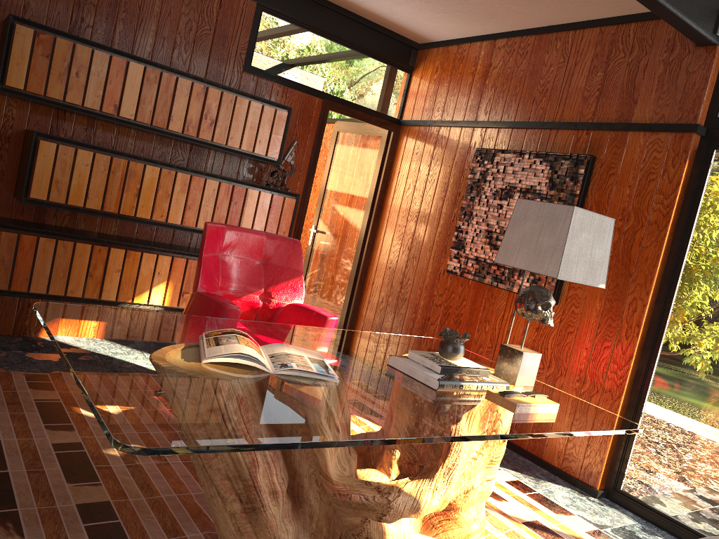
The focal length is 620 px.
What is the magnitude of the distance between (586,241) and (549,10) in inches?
76.6

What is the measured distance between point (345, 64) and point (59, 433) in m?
3.22

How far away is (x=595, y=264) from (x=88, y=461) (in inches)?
82.4

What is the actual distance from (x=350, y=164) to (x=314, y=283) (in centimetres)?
108

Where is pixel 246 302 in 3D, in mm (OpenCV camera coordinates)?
(-600, 173, 3293)

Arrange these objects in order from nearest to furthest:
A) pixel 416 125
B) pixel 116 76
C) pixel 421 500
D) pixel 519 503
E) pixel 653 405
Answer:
pixel 421 500, pixel 519 503, pixel 653 405, pixel 116 76, pixel 416 125

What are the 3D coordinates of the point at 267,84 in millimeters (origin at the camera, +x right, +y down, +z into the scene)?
(-636, -1275, 4290)

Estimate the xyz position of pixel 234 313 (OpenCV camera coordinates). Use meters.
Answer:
(-0.54, 0.19, 2.67)

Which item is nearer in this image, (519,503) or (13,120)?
(519,503)

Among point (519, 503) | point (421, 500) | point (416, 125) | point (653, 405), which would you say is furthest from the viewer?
point (416, 125)

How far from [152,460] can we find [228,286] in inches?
39.4

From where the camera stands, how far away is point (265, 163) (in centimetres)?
423

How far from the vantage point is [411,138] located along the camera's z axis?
4.87 metres

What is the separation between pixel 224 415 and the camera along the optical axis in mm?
1444

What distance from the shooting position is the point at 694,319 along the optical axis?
3060mm

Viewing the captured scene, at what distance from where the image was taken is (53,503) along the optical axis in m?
2.06

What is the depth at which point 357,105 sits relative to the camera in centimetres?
475

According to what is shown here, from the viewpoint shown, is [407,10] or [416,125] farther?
[416,125]

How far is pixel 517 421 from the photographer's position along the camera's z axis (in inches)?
77.5

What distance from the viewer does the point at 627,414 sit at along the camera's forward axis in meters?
3.25

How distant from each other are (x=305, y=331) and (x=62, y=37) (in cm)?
211

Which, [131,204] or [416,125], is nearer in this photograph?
[131,204]

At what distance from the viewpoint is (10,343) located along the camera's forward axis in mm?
3546
